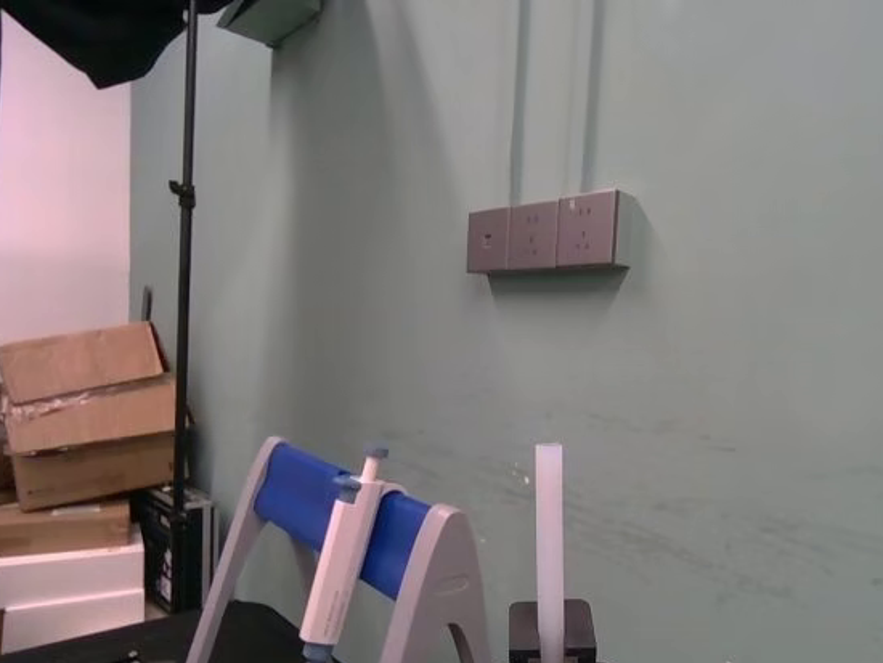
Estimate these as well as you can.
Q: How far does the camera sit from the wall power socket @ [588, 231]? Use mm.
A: The depth at the wall power socket @ [588, 231] is 758mm.
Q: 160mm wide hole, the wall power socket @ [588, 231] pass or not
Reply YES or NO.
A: YES.
